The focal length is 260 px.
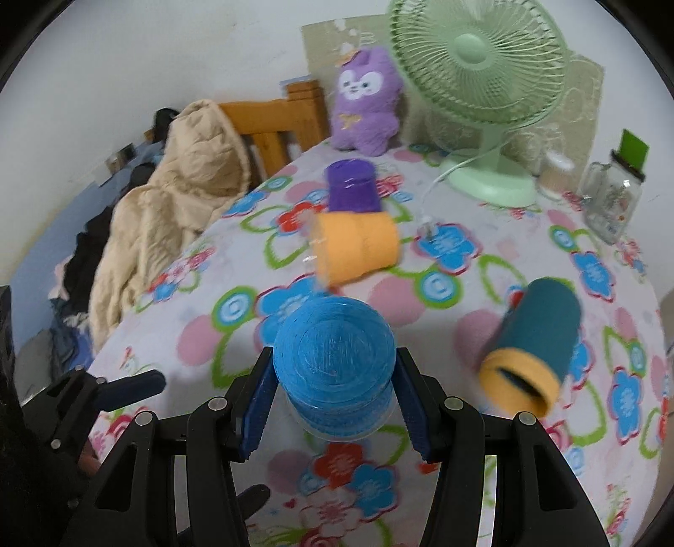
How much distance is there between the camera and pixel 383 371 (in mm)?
99

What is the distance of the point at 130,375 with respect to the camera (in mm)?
214

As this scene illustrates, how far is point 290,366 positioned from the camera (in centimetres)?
10.0

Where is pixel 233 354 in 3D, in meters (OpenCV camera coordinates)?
(-0.093, 0.061, 0.220)

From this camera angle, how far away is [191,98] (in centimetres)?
59.5

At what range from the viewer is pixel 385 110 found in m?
0.370

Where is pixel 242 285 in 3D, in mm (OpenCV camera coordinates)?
(-101, -3, 272)

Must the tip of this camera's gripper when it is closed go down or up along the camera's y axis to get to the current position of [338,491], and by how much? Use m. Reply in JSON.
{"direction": "down", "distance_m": 0.105}

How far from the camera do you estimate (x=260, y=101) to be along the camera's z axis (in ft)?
1.757

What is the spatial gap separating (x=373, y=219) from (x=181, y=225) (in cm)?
48.3

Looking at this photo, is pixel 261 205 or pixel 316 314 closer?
pixel 316 314

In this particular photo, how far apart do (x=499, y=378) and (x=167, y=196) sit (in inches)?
27.76

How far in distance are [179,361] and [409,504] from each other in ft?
0.788

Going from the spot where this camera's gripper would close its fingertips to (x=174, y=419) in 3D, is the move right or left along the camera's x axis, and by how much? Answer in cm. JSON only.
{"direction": "left", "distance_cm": 5.4}

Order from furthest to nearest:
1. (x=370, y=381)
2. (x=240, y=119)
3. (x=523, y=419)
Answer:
(x=240, y=119)
(x=370, y=381)
(x=523, y=419)

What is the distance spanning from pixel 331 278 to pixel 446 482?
184 millimetres

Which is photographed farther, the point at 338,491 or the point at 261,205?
the point at 261,205

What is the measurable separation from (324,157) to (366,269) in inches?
12.64

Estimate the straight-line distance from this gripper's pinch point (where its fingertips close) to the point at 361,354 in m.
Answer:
0.029

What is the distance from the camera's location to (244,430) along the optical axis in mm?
66

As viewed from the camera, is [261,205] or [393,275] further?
[261,205]

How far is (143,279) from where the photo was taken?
36.4 cm

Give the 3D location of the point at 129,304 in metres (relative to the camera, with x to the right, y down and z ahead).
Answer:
(-0.383, 0.031, 0.372)

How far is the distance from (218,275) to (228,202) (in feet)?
1.491

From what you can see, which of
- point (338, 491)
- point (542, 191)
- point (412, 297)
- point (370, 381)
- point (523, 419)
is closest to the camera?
point (523, 419)

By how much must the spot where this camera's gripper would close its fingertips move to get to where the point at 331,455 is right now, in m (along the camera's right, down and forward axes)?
(-0.004, 0.084, 0.029)

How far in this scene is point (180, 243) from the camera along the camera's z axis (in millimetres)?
475
